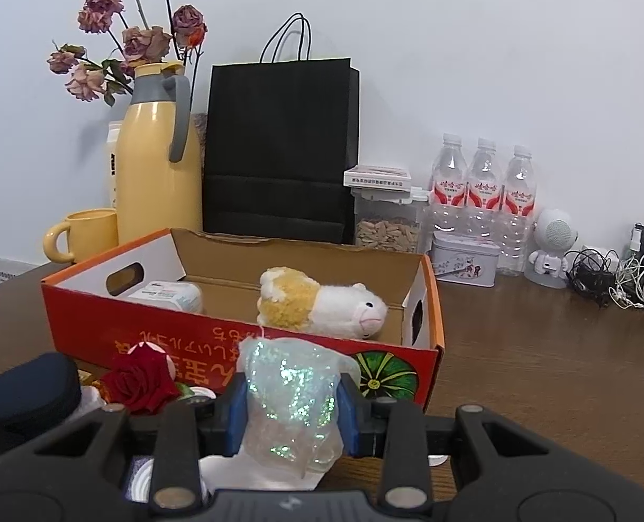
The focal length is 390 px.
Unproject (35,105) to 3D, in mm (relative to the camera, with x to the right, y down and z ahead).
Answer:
(-815, -476, 854)

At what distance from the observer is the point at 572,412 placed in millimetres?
274

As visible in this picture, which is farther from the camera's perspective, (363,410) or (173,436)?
(363,410)

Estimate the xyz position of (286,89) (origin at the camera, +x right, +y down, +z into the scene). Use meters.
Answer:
(-0.054, -0.283, 0.601)

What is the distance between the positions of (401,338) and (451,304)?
5.74 inches

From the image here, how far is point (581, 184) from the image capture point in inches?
24.16

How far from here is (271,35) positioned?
0.68 metres

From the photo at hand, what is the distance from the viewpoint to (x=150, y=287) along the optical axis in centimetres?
36.6

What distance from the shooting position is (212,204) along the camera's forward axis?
0.68 metres

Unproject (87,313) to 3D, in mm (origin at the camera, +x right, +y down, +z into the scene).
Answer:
(-189, 40, 276)

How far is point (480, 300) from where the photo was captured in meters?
0.52

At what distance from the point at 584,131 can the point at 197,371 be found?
74.1 cm

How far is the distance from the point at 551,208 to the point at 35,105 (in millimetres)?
1305

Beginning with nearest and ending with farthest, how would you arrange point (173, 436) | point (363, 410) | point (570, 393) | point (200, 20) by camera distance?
point (173, 436) < point (363, 410) < point (570, 393) < point (200, 20)

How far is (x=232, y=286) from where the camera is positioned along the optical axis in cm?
49.7

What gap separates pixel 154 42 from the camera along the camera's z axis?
0.53 metres

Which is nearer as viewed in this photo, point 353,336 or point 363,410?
point 363,410

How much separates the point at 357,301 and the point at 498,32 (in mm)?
589

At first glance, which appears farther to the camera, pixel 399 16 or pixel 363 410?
pixel 399 16

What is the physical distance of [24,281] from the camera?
47.5 centimetres

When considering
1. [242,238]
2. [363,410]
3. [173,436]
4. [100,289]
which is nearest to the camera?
[173,436]

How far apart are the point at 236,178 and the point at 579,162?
0.63 meters

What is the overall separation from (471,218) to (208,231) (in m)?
0.46
